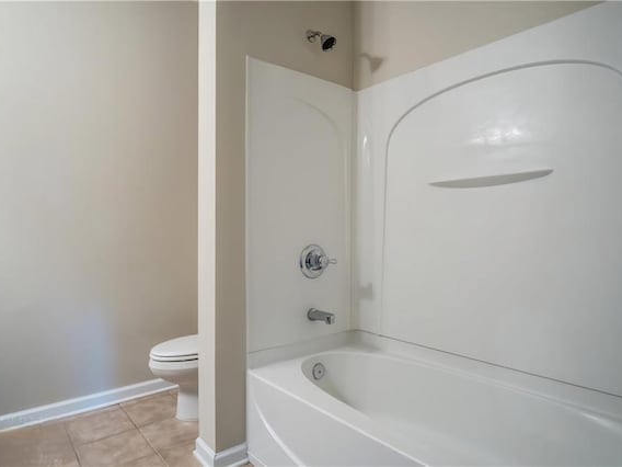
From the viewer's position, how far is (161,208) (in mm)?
2540

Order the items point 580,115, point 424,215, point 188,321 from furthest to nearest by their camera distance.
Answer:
point 188,321
point 424,215
point 580,115

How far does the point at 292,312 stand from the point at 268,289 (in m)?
0.19

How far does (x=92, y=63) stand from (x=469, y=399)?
8.70ft

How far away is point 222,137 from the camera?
1.69 m

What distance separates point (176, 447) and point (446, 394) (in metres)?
1.29

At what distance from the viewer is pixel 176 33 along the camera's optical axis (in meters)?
2.57

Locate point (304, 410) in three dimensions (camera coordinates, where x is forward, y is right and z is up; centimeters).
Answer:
(141, -2, -64)

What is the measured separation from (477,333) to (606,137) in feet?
2.89

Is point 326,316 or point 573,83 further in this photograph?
point 326,316

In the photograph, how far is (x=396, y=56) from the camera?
6.62ft

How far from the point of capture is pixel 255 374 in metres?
1.71

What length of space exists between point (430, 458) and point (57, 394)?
2.11 metres

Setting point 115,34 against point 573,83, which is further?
point 115,34

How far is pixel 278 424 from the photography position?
1548 mm

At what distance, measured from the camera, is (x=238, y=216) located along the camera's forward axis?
1.73 m

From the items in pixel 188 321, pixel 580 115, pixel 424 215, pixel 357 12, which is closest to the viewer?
pixel 580 115

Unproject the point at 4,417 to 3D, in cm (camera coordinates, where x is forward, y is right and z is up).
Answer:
(200, -161, -96)

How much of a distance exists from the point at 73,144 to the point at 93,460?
5.42 feet

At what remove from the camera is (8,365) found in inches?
79.5

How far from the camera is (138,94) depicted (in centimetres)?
243

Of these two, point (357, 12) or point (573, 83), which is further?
point (357, 12)

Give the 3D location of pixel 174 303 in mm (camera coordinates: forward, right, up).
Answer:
(2614, -928, -472)
